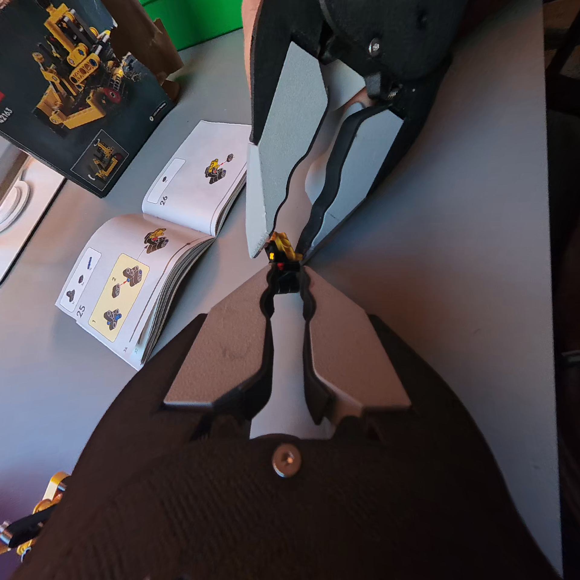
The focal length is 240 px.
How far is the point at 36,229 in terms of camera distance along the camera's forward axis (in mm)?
302

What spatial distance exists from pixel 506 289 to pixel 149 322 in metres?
0.225

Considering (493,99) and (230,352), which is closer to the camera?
(230,352)

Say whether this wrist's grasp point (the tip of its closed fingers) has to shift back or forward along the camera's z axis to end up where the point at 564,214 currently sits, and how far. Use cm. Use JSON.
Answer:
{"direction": "forward", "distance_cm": 3.6}

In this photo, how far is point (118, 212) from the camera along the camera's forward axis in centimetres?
26.0

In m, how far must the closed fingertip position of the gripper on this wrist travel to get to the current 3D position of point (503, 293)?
0.117

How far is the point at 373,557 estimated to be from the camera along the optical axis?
38 mm

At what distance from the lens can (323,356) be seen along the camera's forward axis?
78 millimetres

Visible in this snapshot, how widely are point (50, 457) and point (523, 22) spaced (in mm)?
478

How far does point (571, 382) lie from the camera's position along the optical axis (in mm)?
125

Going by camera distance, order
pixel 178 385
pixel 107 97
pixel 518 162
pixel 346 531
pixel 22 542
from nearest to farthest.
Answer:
pixel 346 531
pixel 178 385
pixel 22 542
pixel 518 162
pixel 107 97

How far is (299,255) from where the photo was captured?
0.155 metres

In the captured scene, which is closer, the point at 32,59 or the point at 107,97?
the point at 32,59

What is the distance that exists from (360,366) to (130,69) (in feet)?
1.096

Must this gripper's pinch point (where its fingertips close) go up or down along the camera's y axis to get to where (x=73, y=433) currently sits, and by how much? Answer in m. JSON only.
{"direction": "down", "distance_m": 0.124}

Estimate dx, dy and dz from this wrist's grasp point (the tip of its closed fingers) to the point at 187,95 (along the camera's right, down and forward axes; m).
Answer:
(-0.122, -0.218, 0.140)

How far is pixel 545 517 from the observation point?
0.326 feet

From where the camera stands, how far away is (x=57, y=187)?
1.023 feet

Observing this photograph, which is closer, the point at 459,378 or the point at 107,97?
the point at 459,378

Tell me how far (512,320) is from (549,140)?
0.759 ft

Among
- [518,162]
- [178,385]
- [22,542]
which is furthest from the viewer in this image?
[518,162]

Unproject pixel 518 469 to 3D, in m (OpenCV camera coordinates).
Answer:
(0.100, 0.079, 0.106)

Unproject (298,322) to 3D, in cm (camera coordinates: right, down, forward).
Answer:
(0.6, 2.1, 15.9)

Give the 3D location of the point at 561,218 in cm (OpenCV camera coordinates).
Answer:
(20.8, -5.5, 18.6)

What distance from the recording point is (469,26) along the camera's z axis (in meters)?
0.191

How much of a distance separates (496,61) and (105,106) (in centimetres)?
34.2

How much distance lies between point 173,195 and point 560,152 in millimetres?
355
